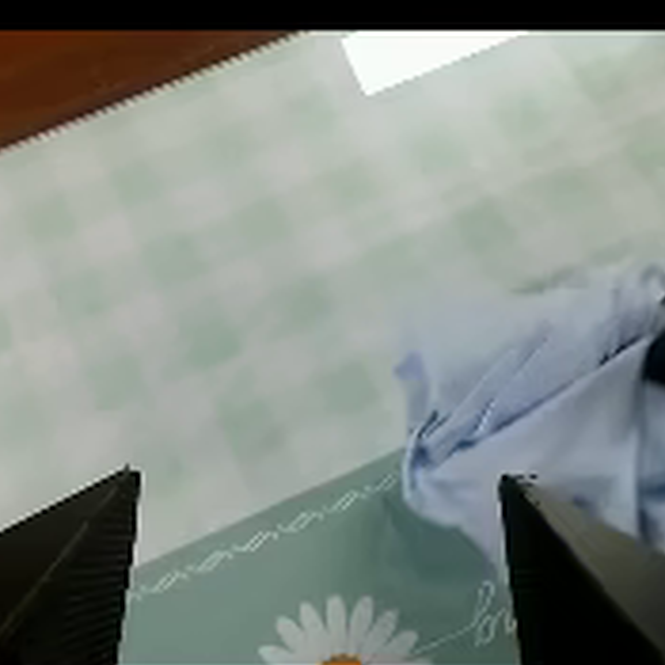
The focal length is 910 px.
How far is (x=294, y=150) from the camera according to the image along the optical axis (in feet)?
2.47

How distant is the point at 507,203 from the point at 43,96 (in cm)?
39.0

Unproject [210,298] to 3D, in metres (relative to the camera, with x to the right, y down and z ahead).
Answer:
(-0.094, -0.026, 0.705)

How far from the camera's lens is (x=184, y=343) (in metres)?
0.69

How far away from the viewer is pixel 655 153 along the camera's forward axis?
2.442ft

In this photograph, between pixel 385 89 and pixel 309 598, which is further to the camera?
pixel 385 89

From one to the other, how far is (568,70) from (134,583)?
0.54m

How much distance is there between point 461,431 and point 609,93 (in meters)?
0.34

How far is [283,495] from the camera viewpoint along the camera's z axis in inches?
25.40

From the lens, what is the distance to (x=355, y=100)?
0.77 m

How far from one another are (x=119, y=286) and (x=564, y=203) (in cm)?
35.6

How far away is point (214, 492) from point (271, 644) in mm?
113

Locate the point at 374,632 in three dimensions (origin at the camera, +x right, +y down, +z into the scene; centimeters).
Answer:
(2.8, 20.2, 60.7)

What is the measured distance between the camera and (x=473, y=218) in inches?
28.56

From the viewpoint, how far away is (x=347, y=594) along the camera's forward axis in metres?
0.62

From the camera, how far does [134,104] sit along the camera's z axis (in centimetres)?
77.5

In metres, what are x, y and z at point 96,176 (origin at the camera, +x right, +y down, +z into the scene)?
(-0.192, -0.127, 0.750)

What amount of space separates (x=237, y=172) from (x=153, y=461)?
0.25m

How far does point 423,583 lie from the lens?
619 millimetres
